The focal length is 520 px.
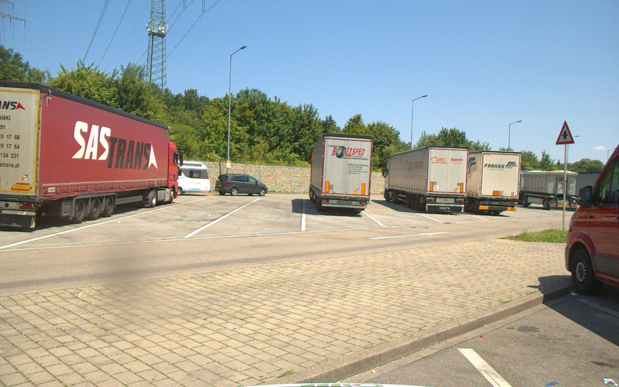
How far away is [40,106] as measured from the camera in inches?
580

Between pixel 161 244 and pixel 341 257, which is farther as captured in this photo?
pixel 161 244

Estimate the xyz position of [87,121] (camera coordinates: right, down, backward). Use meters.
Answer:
(-7.69, -2.21, -17.59)

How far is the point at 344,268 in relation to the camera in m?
9.15

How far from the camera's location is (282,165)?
5636cm

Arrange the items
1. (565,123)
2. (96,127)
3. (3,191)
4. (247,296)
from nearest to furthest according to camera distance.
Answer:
(247,296), (3,191), (565,123), (96,127)

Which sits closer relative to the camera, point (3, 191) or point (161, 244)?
point (161, 244)

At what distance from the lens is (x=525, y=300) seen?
7035 millimetres

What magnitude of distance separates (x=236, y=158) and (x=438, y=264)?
1711 inches

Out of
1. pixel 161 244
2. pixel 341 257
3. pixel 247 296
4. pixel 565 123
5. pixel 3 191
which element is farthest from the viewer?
pixel 565 123

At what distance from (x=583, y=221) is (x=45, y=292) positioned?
780 centimetres

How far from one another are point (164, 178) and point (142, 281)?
21.0 m

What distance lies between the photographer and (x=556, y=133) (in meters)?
17.2

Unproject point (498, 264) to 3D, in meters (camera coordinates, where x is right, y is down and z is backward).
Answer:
(3.55, 1.37, -10.07)

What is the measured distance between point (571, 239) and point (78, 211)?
15092 millimetres

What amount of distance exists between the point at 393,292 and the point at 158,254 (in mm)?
6268

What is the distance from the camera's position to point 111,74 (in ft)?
146

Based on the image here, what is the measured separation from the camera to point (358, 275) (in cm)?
845

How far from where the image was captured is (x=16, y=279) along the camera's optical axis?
8.02m

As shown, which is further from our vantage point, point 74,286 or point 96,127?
point 96,127

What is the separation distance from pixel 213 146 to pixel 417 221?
30.2m

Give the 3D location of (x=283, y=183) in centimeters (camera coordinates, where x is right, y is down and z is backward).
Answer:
(-325, -64, -5377)

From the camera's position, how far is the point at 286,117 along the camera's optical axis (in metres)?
59.8
